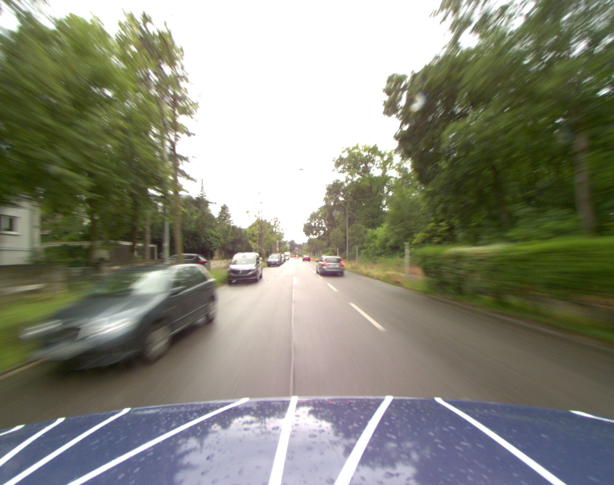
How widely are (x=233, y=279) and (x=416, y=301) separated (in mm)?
9985

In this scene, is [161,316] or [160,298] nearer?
[161,316]

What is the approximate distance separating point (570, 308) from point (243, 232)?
3515 centimetres

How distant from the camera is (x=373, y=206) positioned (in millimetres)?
52236

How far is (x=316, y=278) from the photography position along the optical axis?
60.9 feet

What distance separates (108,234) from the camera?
52.2 ft

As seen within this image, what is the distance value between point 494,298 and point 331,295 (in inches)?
221

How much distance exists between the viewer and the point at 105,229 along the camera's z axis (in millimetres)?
15848

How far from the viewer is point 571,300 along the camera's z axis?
5225 mm

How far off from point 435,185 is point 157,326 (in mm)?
18334

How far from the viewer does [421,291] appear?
11436mm

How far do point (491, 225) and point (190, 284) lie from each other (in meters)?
18.4

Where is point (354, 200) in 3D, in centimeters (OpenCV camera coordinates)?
(990, -891, 6076)

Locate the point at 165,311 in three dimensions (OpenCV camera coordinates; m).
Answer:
(-2.35, 1.15, 4.46)

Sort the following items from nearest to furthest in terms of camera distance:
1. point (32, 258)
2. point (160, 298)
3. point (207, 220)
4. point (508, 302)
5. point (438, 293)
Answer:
point (160, 298), point (508, 302), point (438, 293), point (32, 258), point (207, 220)

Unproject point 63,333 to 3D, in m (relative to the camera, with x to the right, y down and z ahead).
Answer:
(-3.14, 1.17, 3.39)

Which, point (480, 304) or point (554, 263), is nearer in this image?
point (554, 263)

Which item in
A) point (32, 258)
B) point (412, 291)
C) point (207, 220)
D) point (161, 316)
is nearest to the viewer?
point (161, 316)

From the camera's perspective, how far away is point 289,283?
16189 millimetres

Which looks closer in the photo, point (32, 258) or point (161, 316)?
point (161, 316)

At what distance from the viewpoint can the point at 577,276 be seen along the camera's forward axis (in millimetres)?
5044

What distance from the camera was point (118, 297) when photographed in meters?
5.50

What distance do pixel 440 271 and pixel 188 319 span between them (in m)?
8.25
